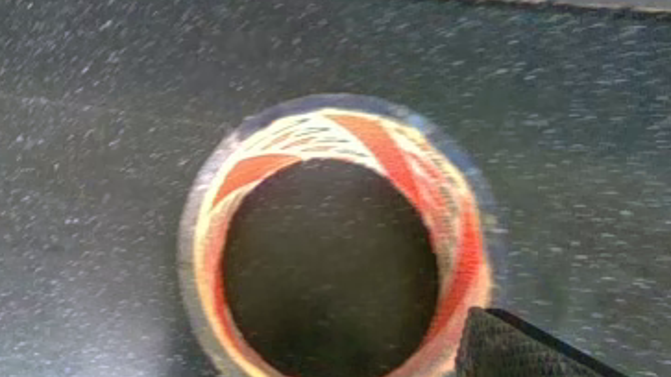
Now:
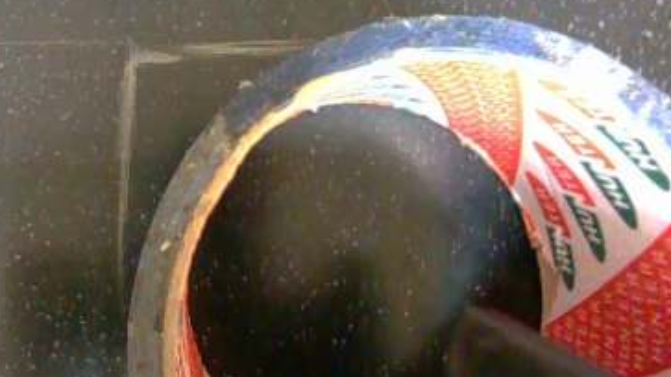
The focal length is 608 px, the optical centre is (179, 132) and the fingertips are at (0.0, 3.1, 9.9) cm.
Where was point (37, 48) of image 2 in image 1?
[173, 123]
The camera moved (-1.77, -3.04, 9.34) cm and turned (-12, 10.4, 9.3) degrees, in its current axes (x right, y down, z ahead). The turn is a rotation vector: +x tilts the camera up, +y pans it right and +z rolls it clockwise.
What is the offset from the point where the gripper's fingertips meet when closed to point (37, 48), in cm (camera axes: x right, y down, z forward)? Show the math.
In image 1: (173, 123)
Lens distortion: small
Corrected for the turn = (173, 123) rotated by (12, -10.4, -9.3) degrees = (48, 3)
Parallax in y = 3 - 48 = -45 px
Pixels from centre = 3 - 132 = -129 px
Depth = (focal length * move down - pixels from centre * move ahead) / parallax = (608 * (-3.04) - (-129) * 9.34) / (-45) = (-1848.32 - (-1204.86)) / (-45) = -643.46 / (-45) = 14.3 cm
Right of the camera = (x - centre x) * depth / focal length = (37 - 179) * 14.3 / 608 = -3.3 cm
Down from the camera = (y - centre y) * depth / focal length = (48 - 132) * 14.3 / 608 = -2.0 cm
Offset = (right, down, depth) - fingertips = (-3.3, -2.0, 14.3) - (0.0, 3.1, 9.9) = (-3.3, -5.1, 4.4) cm
Is that point where the fingertips would close? no
